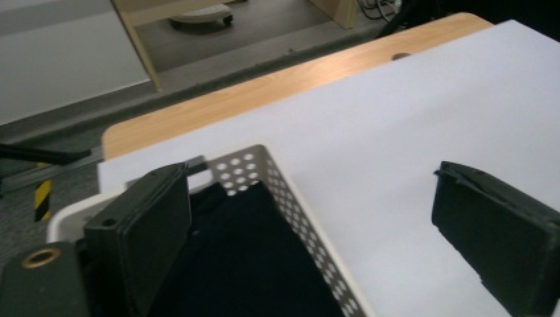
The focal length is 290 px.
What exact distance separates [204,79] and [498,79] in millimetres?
1271

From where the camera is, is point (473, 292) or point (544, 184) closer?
point (473, 292)

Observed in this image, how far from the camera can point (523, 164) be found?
1.196 feet

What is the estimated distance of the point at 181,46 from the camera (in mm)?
1652

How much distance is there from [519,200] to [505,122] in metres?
0.44

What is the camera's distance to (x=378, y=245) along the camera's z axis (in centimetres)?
31.0

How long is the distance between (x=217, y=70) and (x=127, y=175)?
122.5 centimetres

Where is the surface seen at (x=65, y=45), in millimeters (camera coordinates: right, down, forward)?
(-844, -444, 1115)

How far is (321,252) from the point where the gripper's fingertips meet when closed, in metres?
0.15

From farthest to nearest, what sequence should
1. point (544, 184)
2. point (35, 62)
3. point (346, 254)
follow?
point (35, 62), point (544, 184), point (346, 254)

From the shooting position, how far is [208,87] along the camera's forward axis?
1.43 metres

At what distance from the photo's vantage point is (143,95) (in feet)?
4.57

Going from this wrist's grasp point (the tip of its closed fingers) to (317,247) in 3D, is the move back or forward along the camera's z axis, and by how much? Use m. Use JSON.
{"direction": "forward", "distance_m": 0.131}

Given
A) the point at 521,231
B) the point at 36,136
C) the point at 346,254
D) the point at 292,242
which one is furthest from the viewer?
the point at 36,136

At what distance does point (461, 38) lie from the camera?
542 millimetres

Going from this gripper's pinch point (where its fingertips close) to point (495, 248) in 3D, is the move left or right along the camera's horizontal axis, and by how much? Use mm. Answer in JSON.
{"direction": "right", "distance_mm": 45}

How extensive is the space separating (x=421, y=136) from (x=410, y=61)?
18.0 centimetres

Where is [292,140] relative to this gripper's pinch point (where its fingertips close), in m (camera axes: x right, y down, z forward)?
(0.008, -0.033, 0.292)

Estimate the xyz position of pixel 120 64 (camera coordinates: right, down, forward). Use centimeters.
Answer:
(-71.0, -42.2, 126.8)

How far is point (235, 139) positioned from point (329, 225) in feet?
0.59

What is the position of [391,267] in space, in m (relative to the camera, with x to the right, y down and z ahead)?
(0.115, 0.113, 0.295)

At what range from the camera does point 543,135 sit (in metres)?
0.39

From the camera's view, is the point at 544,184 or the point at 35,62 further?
the point at 35,62

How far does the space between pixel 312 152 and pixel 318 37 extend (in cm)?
145.3

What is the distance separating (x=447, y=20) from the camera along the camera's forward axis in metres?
0.62

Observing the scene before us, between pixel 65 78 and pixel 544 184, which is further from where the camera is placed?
pixel 65 78

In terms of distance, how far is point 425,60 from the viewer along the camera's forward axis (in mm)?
505
